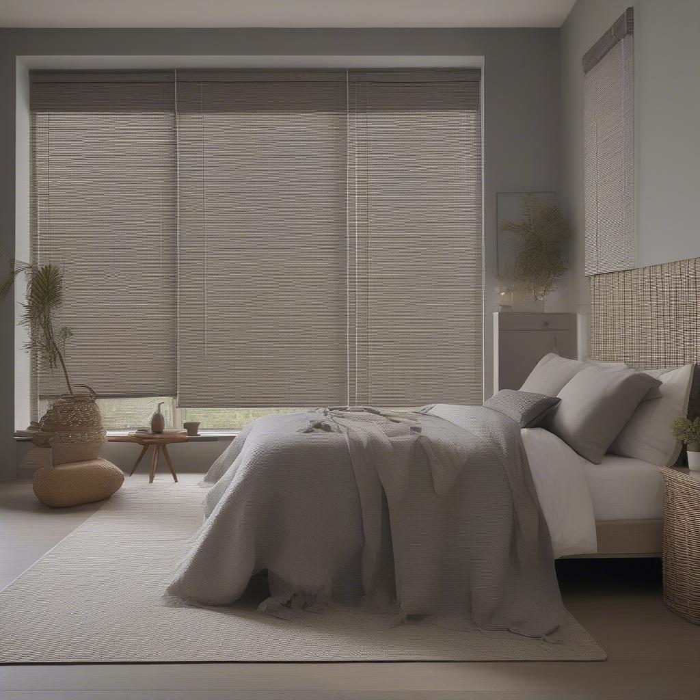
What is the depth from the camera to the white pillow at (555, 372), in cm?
396.3
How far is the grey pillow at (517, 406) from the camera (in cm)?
338.1
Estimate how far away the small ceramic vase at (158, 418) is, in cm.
526.2
